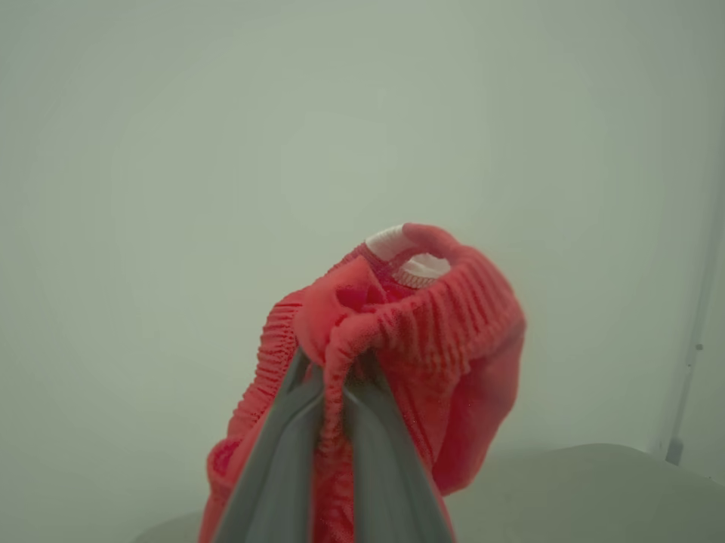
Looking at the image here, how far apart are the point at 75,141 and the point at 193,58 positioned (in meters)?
0.210

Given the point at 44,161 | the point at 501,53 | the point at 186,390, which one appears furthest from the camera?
the point at 501,53

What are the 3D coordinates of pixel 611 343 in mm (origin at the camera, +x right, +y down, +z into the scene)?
(552, 162, 860)

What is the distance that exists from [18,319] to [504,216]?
88.1 cm

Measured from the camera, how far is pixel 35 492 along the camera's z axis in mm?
514

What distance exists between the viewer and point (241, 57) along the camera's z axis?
1.901ft

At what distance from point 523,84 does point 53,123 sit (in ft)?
2.533

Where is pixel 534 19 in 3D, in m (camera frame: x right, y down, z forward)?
(0.281, -0.416, 0.661)

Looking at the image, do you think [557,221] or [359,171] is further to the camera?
[557,221]

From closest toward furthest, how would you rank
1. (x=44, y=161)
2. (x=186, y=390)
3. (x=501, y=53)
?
1. (x=44, y=161)
2. (x=186, y=390)
3. (x=501, y=53)

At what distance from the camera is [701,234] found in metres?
0.808

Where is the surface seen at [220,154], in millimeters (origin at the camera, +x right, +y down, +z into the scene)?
(-225, -186, 586)

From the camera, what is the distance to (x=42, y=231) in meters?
0.495

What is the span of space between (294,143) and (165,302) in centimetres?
33.9

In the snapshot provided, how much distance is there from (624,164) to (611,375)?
0.461 meters

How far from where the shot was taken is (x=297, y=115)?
627mm

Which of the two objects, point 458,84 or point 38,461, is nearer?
point 38,461

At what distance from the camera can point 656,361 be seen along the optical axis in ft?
2.898

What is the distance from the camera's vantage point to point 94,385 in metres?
0.541

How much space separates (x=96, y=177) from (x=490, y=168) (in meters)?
0.703

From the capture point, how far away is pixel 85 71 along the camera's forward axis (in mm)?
499

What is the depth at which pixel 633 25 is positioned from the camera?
2.270ft

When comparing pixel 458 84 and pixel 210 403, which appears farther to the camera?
pixel 458 84
